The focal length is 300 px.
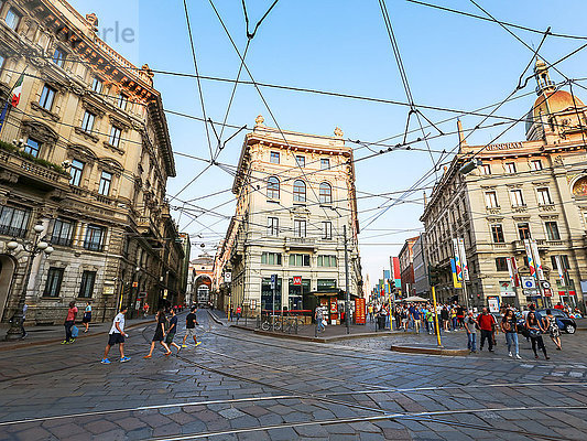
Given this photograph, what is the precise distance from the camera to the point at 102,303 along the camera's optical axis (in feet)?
67.9

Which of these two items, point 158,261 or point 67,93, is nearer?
point 67,93

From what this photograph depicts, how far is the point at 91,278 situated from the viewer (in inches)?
798

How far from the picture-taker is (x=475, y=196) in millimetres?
32835

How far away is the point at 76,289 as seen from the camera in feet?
62.7

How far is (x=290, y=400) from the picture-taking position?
16.0ft

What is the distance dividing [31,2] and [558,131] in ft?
152

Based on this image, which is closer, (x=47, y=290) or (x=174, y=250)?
(x=47, y=290)

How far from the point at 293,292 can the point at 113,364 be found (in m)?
21.5

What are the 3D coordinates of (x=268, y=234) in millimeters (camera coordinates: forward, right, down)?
(29285, -2451, 1344)

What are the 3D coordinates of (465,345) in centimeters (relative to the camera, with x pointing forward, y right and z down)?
(1184, 701, 509)

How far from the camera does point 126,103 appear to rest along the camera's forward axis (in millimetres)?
23995

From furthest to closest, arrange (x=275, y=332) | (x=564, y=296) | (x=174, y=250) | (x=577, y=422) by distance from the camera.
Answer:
(x=174, y=250), (x=564, y=296), (x=275, y=332), (x=577, y=422)

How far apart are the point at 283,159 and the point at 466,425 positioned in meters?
29.2

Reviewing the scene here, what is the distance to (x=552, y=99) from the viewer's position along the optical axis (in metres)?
37.8

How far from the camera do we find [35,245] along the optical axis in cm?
1260

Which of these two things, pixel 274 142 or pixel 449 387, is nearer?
pixel 449 387

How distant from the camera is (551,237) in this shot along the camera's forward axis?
3073 centimetres

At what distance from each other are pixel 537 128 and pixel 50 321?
171 feet

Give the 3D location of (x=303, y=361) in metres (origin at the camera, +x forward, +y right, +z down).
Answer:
(8.53, 0.30, 4.04)

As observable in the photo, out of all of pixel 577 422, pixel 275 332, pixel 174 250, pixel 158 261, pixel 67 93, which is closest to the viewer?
pixel 577 422

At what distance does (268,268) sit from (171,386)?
2292 centimetres

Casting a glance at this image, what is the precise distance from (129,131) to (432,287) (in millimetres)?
24123
